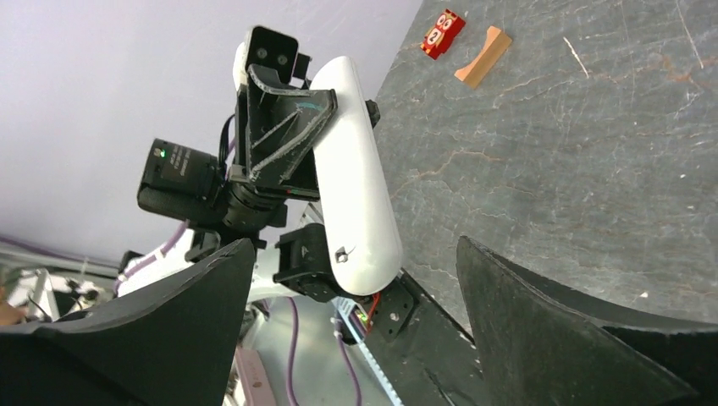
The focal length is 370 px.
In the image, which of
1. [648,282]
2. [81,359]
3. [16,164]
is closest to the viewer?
[81,359]

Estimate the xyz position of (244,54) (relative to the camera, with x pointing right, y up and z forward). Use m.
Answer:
(-0.093, 0.123, 0.300)

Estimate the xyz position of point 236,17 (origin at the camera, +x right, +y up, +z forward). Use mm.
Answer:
(-202, 312, 608)

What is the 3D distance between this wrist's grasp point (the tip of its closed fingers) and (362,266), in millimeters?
22

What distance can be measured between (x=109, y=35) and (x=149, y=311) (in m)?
0.643

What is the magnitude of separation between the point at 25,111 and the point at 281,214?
1.586 ft

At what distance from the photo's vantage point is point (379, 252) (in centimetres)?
16.5

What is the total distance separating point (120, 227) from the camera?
0.659 meters

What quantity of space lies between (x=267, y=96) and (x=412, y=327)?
0.327 metres

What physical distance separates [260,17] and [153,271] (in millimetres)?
449

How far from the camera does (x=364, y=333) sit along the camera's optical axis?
52.5cm

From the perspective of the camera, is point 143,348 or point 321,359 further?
point 321,359

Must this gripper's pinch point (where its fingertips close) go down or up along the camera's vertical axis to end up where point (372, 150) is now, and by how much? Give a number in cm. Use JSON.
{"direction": "up", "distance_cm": 4.5}

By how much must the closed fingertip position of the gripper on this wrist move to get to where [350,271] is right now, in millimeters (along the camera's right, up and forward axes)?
(-2, -15, 23)

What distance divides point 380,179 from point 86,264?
2.292ft

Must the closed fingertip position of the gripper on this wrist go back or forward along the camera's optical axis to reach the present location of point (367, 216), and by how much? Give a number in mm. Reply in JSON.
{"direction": "forward", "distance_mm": 22}

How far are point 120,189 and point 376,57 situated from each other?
53.4cm

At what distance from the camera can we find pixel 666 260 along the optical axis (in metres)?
0.272

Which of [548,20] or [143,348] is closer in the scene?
[143,348]

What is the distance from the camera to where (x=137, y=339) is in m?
0.071

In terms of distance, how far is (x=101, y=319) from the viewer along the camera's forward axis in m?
0.069

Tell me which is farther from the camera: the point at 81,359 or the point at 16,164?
the point at 16,164

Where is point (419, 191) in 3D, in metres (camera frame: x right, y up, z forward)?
(0.089, 0.017, 0.524)

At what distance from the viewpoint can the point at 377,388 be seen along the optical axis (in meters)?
0.467

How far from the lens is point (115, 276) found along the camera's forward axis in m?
0.679

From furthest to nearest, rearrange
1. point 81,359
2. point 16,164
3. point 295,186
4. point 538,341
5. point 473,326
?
point 16,164
point 295,186
point 473,326
point 538,341
point 81,359

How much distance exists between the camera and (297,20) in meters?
0.647
